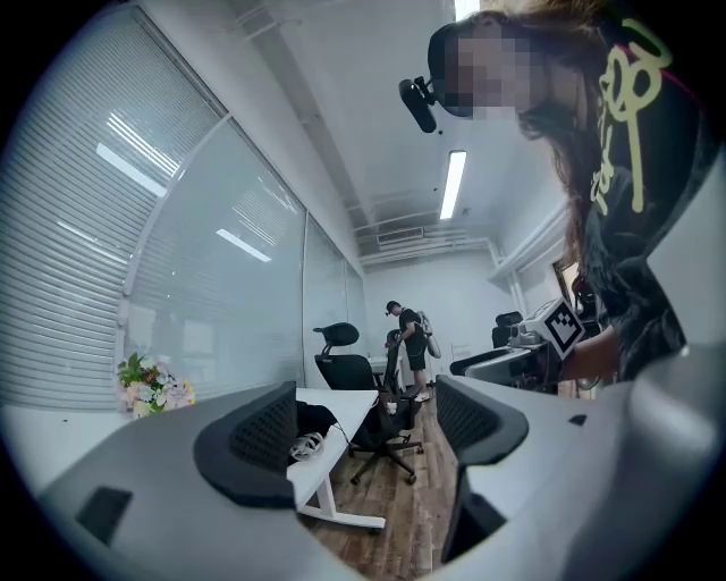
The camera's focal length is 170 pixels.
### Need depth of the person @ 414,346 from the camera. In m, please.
2.292m

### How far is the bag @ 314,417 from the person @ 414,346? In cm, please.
216.3cm

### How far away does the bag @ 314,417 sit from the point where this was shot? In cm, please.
34.0cm

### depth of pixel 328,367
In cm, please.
103.6cm

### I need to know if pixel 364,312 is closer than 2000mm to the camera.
Nope

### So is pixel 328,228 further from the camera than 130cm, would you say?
Yep

